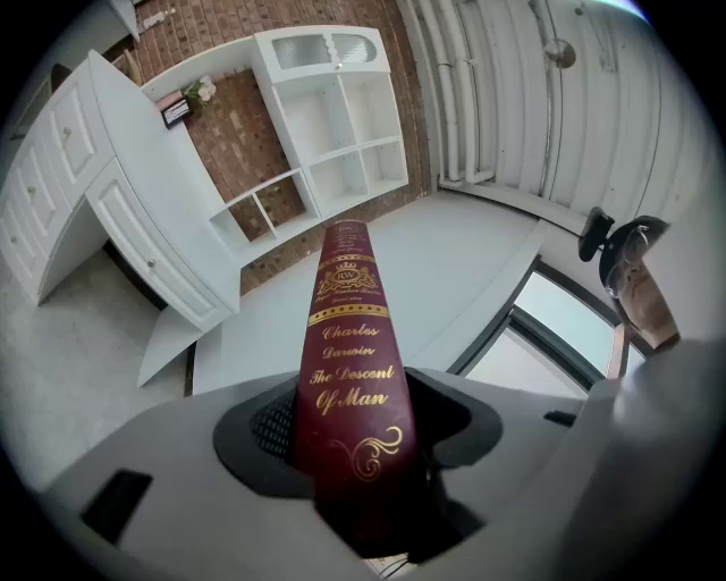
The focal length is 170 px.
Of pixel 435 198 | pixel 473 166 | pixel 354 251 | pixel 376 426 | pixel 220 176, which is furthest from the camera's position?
pixel 435 198

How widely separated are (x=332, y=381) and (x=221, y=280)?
0.66m

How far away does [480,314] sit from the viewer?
0.64 m

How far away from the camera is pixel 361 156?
0.80m

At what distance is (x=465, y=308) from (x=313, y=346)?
0.77 m

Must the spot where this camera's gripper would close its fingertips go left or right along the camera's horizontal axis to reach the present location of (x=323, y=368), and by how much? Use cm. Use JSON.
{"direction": "left", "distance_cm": 2.9}

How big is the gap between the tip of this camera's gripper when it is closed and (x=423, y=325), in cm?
63.9

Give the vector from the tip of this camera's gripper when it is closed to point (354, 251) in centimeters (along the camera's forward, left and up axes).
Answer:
(2.2, 1.5, 8.1)

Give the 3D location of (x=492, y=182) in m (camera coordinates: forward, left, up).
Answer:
(1.323, -1.309, 1.055)

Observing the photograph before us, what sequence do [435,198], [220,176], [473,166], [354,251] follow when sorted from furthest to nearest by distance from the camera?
[435,198]
[473,166]
[220,176]
[354,251]

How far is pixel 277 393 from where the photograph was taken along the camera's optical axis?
0.07m

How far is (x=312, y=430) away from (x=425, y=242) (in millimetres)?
1156

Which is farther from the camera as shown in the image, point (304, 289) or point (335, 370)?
point (304, 289)

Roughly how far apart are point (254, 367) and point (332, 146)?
4.406 ft

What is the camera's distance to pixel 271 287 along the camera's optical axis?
113.5cm

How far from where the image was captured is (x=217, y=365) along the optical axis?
770 mm

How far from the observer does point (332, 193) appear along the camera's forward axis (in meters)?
1.07

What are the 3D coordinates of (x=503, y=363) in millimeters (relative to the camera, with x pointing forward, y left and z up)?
(677, -704, -391)

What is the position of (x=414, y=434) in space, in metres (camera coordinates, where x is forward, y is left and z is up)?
(0.067, -0.025, -0.073)

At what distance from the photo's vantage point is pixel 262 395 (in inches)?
2.59

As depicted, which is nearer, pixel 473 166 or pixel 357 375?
pixel 357 375

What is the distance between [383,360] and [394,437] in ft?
0.13

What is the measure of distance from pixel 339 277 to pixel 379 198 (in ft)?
4.80

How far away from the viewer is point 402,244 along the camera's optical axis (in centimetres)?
110.9

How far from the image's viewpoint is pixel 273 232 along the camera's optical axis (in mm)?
783

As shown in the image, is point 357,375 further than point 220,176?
No

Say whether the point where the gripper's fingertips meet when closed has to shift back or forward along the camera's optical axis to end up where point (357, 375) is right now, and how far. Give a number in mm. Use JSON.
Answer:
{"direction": "back", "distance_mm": 31}
